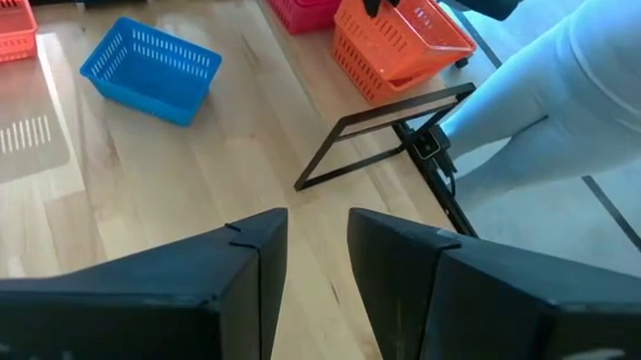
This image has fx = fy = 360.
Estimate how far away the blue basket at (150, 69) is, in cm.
53.6
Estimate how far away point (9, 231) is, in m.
0.413
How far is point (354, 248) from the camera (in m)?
0.100
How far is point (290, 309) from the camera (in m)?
0.455
